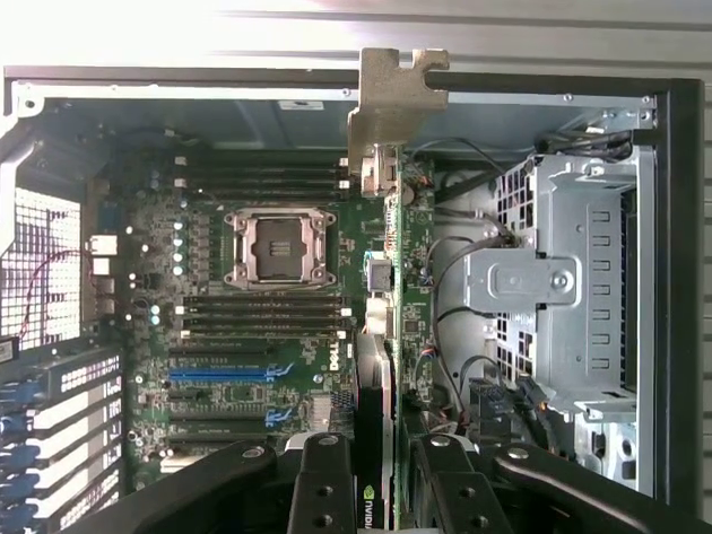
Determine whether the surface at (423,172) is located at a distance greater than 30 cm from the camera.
Yep.

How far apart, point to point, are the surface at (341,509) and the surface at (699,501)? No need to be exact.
31 cm.

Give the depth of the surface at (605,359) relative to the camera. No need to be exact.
34 cm.

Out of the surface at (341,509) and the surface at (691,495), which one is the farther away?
The surface at (691,495).

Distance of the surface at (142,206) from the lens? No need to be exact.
41 cm.

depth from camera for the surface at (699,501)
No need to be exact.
27 cm.

